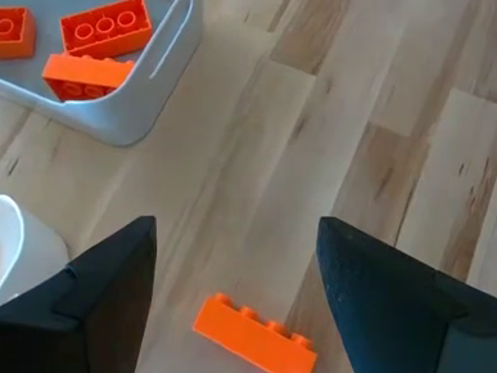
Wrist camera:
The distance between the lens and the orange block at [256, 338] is 21.8 centimeters.
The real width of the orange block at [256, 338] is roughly 2.3 centimeters.
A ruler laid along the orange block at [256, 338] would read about 6.5 centimeters.
